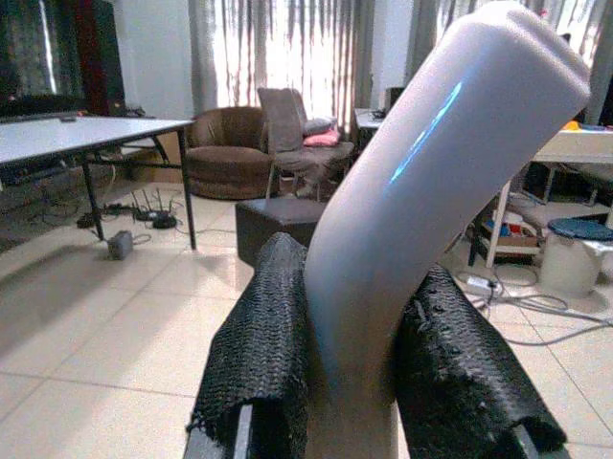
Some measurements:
1. What depth does the camera see the grey grip near (x=421, y=202) at? Answer in a sentence.
Measured from the camera, the grey grip near (x=421, y=202) is 6.3 cm away.
2. I'd like the distance from the camera to the spot at pixel (x=371, y=440). Answer in a sentence.
The z-distance from the camera to the spot at pixel (x=371, y=440) is 7.7 cm.
3. how far is it the spot at pixel (x=371, y=440) to the grey grip near (x=421, y=202)
Answer in a sentence.
Going straight from the spot at pixel (x=371, y=440) to the grey grip near (x=421, y=202) covers 4.9 cm.
4. What distance separates the spot at pixel (x=313, y=391) from the camera? Tell me briefly.
The depth at the spot at pixel (x=313, y=391) is 7.3 cm.
5. Distance of the spot at pixel (x=426, y=101) from the lens? Answer in a sentence.
The distance between the lens and the spot at pixel (x=426, y=101) is 6.4 cm.
6. Tell me the distance between the camera and the spot at pixel (x=396, y=373). Tell me briefly.
The depth of the spot at pixel (x=396, y=373) is 7.2 cm.
7. Let me know the depth of the spot at pixel (x=386, y=245). Answer in a sentence.
The z-distance from the camera to the spot at pixel (x=386, y=245) is 6.4 cm.
